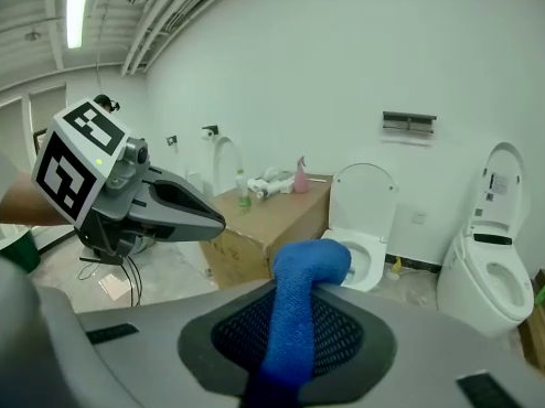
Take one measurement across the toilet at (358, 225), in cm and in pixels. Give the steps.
Real span ≈ 35.8 cm
Opposite edges: (329, 220), (389, 232)
Span in pixels = √((389 − 329)² + (232 − 220)²) = 61 px
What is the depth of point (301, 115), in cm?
116.7
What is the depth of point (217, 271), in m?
0.882
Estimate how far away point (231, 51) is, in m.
1.240
